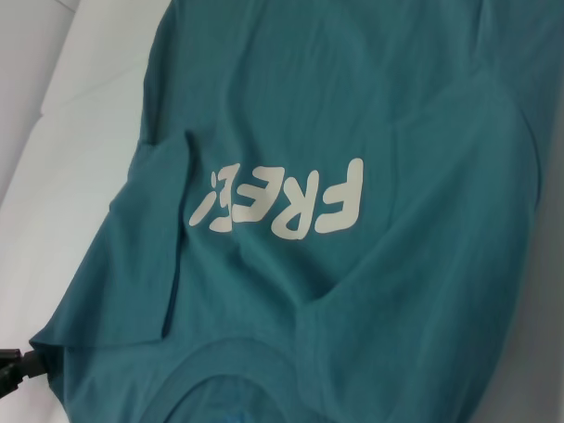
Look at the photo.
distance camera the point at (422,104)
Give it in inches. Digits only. 13.0
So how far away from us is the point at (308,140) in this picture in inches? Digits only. 15.5
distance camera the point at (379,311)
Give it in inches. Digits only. 11.0
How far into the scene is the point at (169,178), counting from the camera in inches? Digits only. 20.5
